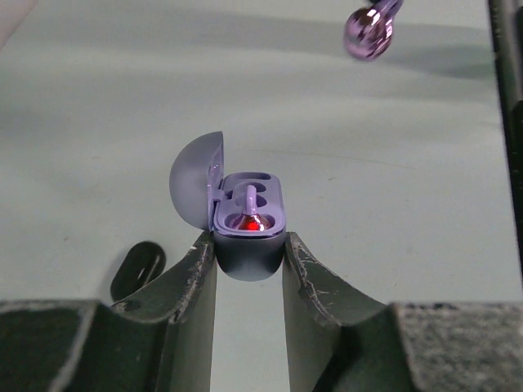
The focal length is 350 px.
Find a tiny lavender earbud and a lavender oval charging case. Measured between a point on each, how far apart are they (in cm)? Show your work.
Tiny lavender earbud: pixel (368, 24), depth ≈ 11.8 cm
Lavender oval charging case: pixel (207, 195), depth ≈ 12.6 cm
Gap across the image ≈ 8.0 cm
Depth gap = 12.6 - 11.8 = 0.8 cm
Total distance = √(gap across the image² + depth gap²) = √(8.0² + 0.8²) = 8.0 cm
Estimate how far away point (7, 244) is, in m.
0.380
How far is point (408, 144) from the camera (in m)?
0.401
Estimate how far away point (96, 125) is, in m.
0.449
